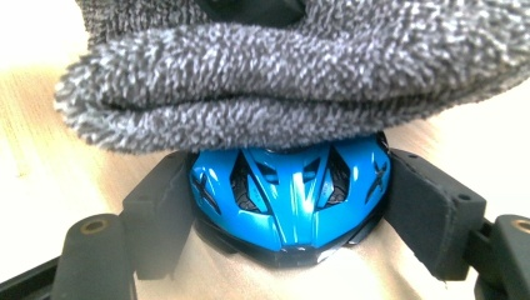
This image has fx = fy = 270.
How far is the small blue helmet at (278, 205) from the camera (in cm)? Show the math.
Real size ≈ 5.9 cm
Edges: (199, 213), (382, 195)
Apparent size = √((382 − 199)² + (213 − 195)²) = 184 px
Depth = focal length × real size ÷ apparent size = 270 × 5.9 ÷ 184 = 8.7 cm
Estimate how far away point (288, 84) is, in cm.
5.7
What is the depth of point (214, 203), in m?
0.084
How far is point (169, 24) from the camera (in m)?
0.077
